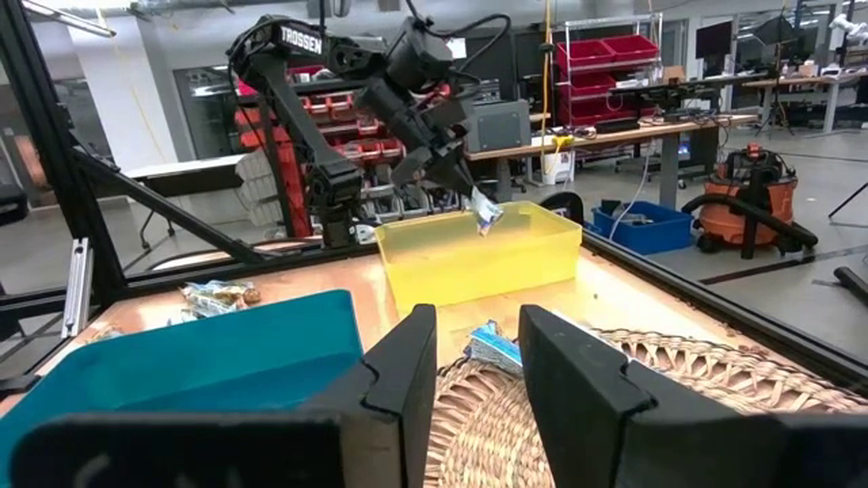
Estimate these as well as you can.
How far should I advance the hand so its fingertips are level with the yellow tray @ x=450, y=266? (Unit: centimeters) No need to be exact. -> 38 cm ahead.
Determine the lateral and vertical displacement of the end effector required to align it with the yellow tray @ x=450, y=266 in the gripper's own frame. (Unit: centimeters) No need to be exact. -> Move 1 cm right and 15 cm down.
